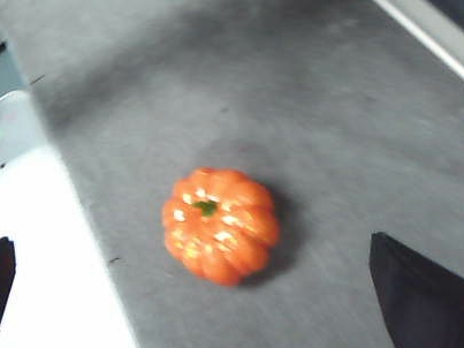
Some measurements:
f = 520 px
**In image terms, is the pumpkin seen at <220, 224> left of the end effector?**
No.

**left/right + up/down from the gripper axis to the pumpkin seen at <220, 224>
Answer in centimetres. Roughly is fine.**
2 right, 12 down

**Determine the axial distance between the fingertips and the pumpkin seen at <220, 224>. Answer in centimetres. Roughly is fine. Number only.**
21

